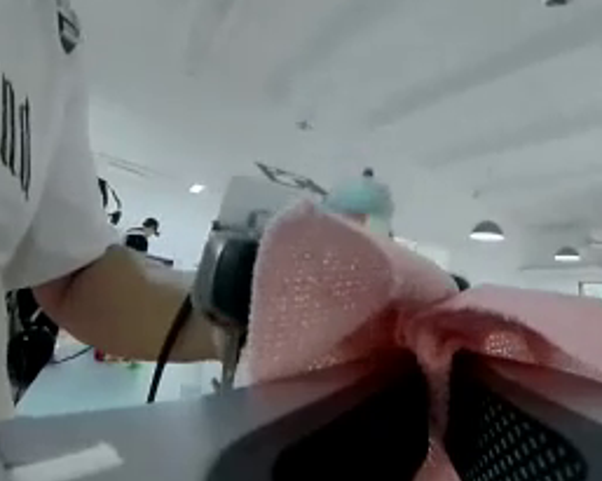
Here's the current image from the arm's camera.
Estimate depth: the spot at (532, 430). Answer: Somewhere near 2.4 inches.
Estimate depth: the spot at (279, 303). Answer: Somewhere near 4.7 inches.
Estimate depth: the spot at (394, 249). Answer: Somewhere near 4.3 inches.
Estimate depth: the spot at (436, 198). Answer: Somewhere near 224.2 inches.
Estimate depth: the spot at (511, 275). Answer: Somewhere near 246.2 inches.
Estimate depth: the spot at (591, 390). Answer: Somewhere near 2.5 inches.
